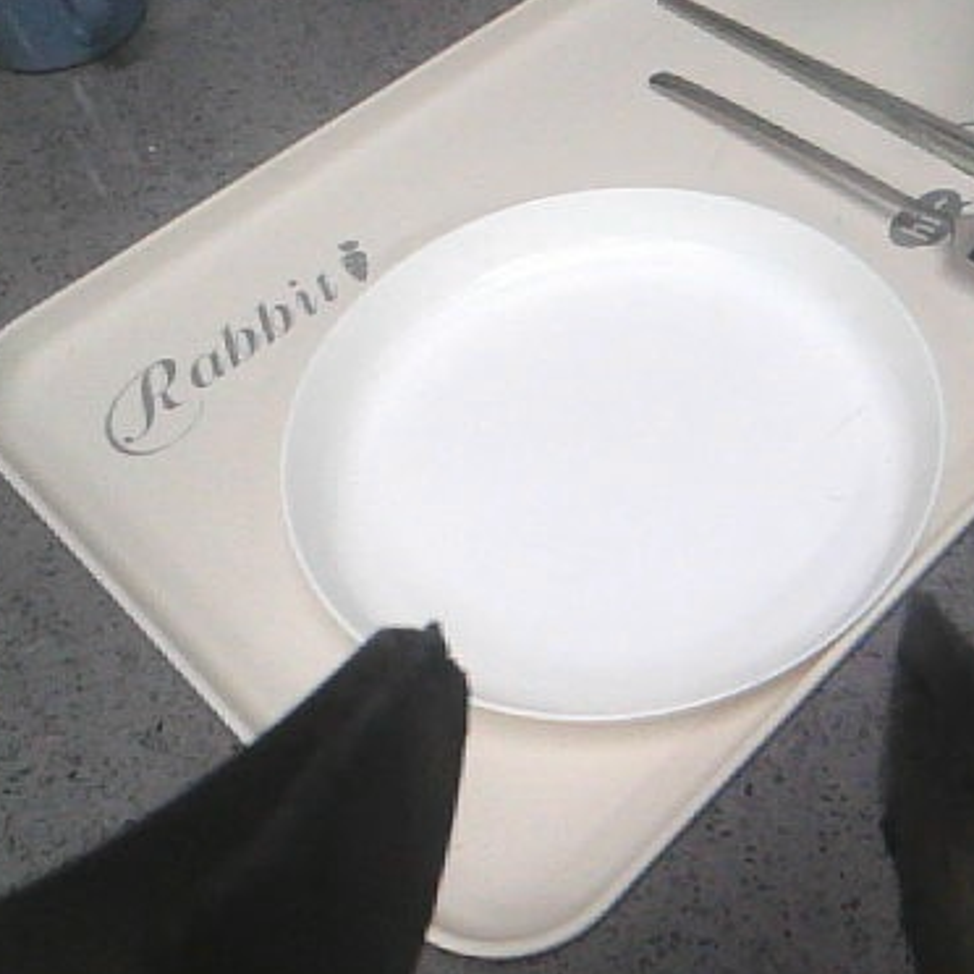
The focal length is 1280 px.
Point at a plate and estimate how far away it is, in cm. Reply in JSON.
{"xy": [616, 438], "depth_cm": 37.4}
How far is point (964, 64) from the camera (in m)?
0.47
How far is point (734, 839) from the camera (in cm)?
30.5
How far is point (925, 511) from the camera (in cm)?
33.7
